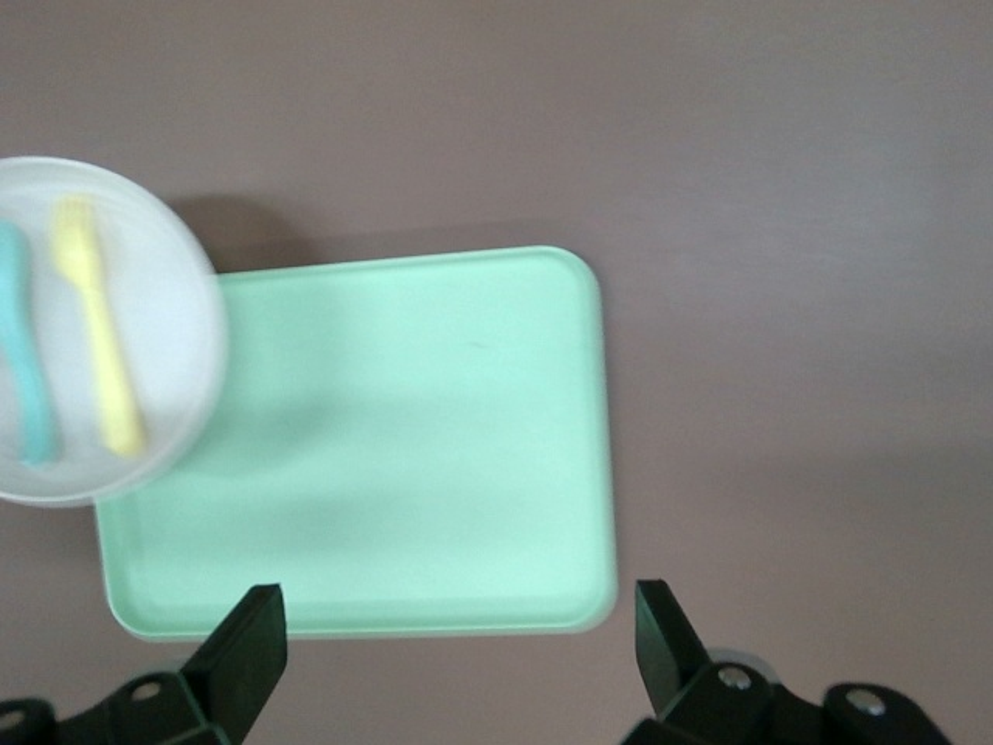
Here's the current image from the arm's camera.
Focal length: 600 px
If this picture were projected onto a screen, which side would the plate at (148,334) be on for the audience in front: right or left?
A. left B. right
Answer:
A.
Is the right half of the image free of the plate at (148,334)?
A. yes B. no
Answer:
A.
